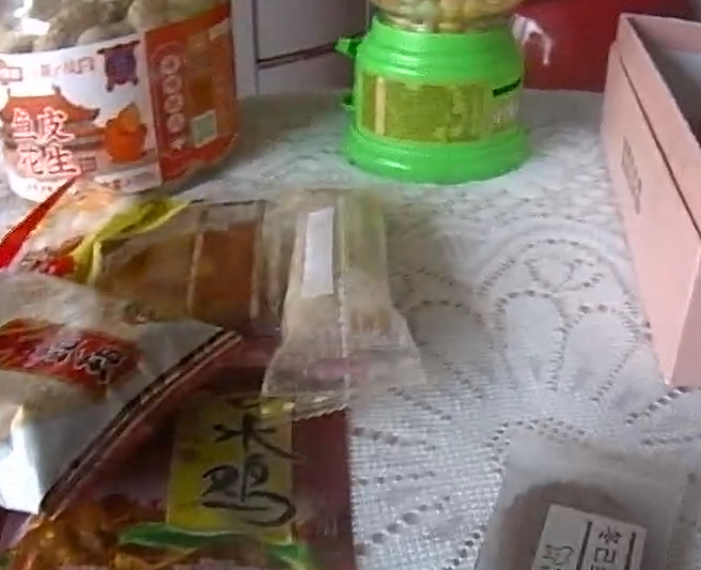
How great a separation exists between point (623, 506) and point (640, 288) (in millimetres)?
105

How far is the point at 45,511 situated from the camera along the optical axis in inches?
6.27

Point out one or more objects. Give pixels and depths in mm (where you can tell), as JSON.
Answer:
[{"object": "red bowl", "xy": [609, 14]}, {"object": "green candy dispenser", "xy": [438, 14], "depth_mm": 323}, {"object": "peanut jar", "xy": [112, 46], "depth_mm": 310}]

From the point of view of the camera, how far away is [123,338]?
0.673ft

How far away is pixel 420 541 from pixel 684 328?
9.9 cm

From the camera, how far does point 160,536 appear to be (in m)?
0.17

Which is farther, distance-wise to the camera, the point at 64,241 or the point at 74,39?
the point at 74,39

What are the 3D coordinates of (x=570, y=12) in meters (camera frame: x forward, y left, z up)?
(0.608, -0.166, 0.227)

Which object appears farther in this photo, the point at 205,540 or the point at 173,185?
the point at 173,185

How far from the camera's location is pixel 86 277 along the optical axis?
251 mm

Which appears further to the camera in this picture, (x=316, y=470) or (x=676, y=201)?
(x=676, y=201)

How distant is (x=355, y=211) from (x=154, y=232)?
0.07 metres

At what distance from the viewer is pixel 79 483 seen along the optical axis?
17.0 cm

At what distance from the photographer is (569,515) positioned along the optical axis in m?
0.19

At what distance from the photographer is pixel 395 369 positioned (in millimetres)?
235

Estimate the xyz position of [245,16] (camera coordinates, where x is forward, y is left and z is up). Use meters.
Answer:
(0.734, 0.108, 0.257)

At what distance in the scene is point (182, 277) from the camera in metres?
0.25

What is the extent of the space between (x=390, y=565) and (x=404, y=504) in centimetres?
1.9
